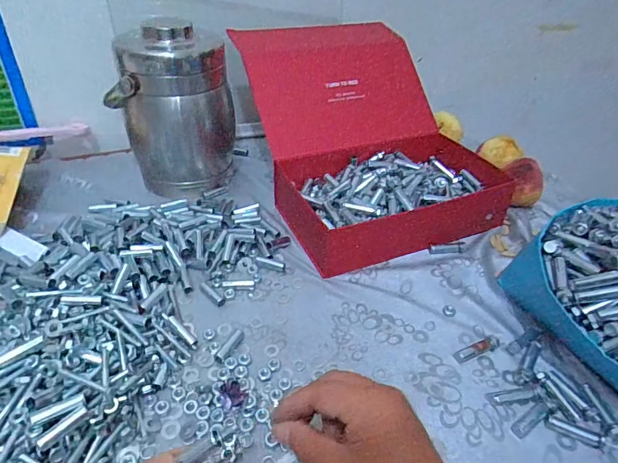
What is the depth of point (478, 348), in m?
0.44
